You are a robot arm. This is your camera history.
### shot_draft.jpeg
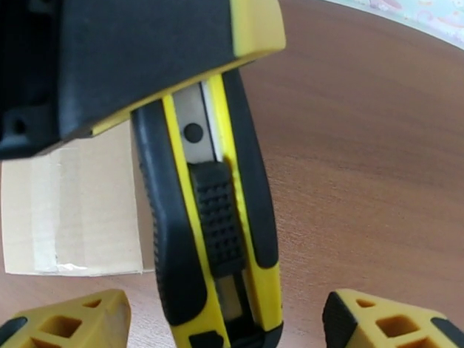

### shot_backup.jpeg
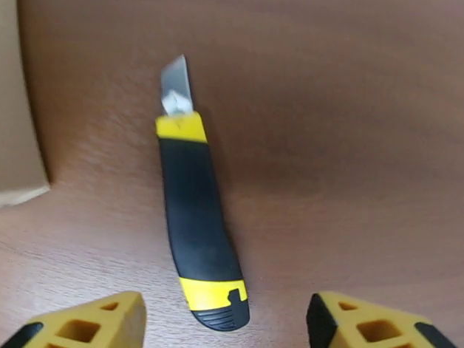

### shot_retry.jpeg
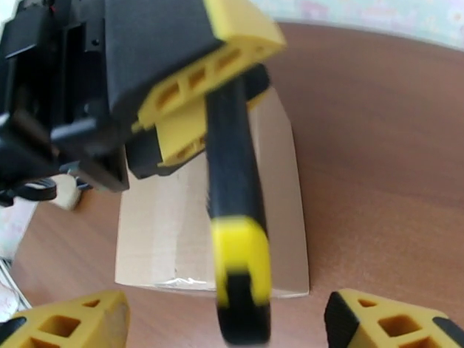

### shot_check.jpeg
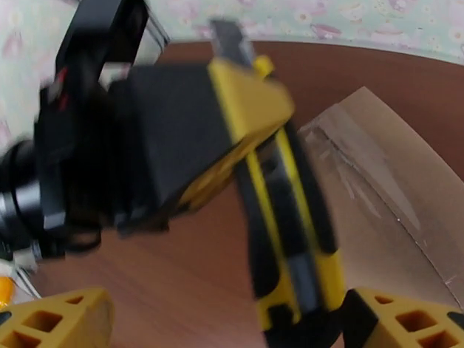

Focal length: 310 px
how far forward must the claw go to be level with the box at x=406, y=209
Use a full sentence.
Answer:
Moving straight along its axis, the tool tip reaches the level of the box at x=406, y=209 after 10.4 cm.
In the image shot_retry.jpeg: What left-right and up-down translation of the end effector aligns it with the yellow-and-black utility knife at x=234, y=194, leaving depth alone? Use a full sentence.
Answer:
Centering the claw on the yellow-and-black utility knife at x=234, y=194 means moving it 0.2 cm left and 3.0 cm up.
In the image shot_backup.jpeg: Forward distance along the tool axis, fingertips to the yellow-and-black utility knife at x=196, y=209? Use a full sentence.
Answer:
The axial distance from the jaws to the yellow-and-black utility knife at x=196, y=209 is 8.9 cm.
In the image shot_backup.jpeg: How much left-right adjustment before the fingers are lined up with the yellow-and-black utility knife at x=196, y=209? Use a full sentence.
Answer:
Laterally, the yellow-and-black utility knife at x=196, y=209 lies away from the gripper tips by 2.4 cm left.
